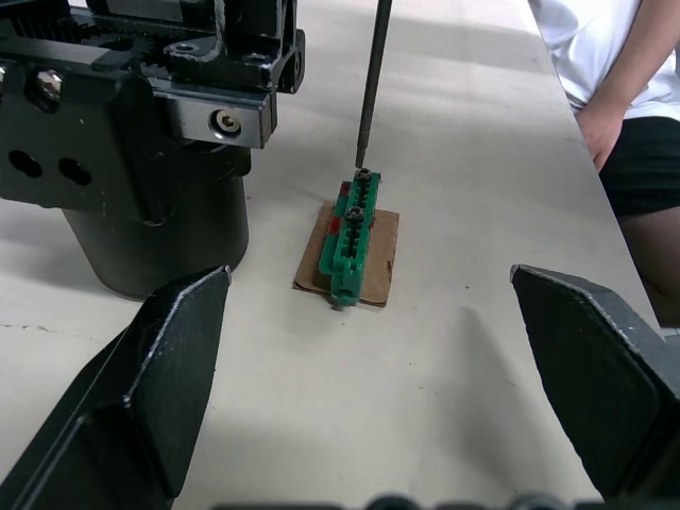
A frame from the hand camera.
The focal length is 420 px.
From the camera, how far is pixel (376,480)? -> 9.2 cm
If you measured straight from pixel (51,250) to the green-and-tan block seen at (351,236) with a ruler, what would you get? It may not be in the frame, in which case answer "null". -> 9.2 cm
